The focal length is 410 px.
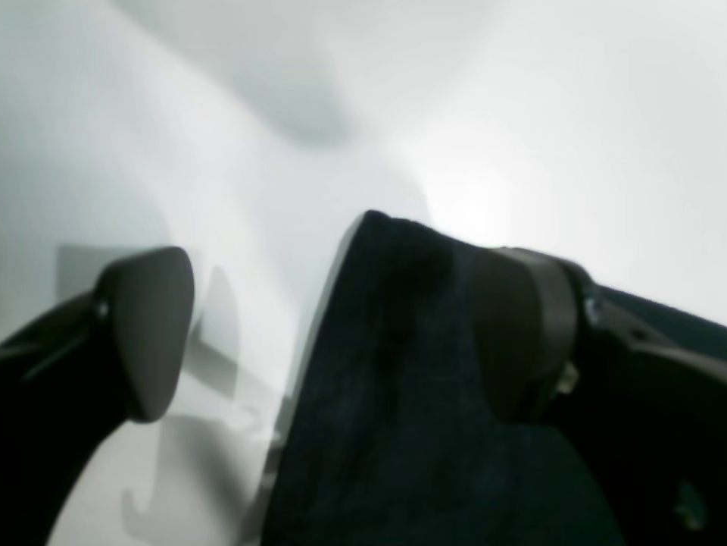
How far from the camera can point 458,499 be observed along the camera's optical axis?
0.149m

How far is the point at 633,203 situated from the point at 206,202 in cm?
14.8

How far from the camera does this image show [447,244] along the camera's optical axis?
143 mm

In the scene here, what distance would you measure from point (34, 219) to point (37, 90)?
45 millimetres

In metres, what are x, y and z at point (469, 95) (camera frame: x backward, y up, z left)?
(-0.143, 0.060, -0.036)

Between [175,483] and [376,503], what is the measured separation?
7.2 cm

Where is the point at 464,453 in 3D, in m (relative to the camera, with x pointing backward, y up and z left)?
(-0.148, -0.064, -0.036)

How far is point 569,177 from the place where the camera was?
0.481ft

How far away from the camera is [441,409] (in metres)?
0.146

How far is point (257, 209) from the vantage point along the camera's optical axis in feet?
0.462

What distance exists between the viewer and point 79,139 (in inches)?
5.37

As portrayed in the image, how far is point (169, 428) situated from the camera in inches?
5.52

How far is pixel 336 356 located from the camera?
5.57 inches

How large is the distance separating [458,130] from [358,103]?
0.035m

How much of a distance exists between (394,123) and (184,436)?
131 millimetres

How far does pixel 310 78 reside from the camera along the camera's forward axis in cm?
14.0

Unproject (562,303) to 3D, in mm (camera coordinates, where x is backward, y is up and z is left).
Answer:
(-71, -5, -33)

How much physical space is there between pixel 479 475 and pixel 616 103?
5.45 inches
